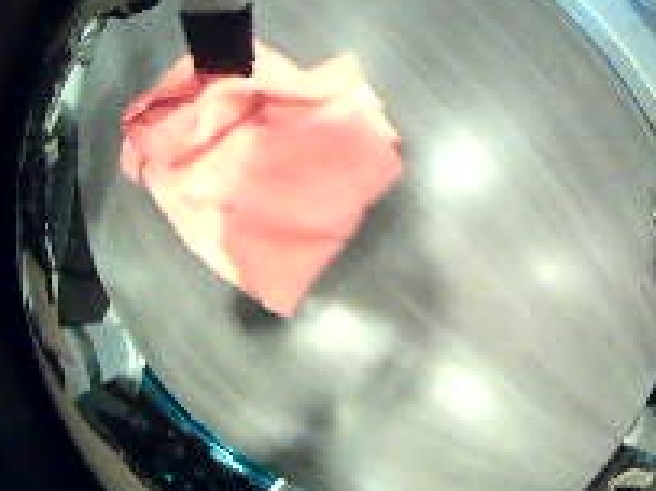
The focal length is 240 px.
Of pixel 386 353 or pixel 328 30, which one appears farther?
pixel 328 30

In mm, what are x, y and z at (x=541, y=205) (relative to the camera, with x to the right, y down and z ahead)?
(318, -59, 267)

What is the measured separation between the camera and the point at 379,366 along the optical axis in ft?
0.966

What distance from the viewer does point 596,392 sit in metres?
0.231

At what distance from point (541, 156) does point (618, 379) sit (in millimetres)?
529

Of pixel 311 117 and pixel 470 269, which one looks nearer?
pixel 311 117

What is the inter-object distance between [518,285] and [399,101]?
0.325 m

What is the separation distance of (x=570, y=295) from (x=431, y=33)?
0.527m

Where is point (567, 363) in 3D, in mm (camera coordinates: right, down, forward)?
(362, 224, 248)

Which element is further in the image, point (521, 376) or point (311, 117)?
point (521, 376)

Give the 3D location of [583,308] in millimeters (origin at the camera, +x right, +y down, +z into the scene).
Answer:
(405, 129, 247)

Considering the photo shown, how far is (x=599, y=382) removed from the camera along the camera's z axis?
0.756 ft

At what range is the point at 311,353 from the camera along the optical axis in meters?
0.306

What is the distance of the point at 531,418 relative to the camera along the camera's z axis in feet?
0.836

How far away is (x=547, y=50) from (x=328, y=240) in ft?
2.018

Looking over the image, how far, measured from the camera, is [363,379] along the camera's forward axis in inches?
11.67

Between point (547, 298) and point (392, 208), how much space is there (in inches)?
11.01

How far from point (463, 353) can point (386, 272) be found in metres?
0.154

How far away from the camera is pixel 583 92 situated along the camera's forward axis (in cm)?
25.6

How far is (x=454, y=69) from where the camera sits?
0.973 feet

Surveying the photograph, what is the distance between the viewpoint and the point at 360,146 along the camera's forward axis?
0.236m
